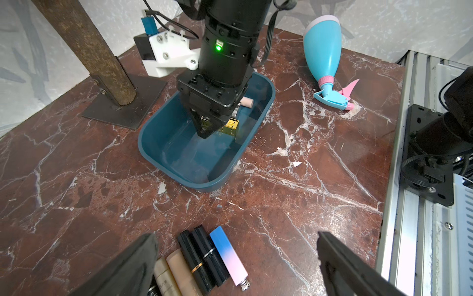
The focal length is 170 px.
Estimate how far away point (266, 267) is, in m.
0.237
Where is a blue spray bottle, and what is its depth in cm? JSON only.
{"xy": [325, 50], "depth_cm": 37.6}
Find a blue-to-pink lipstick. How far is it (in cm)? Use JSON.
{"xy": [228, 256], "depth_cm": 22.8}
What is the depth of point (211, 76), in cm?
18.7
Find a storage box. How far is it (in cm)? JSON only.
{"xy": [179, 151], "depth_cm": 32.4}
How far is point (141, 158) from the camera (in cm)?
32.3
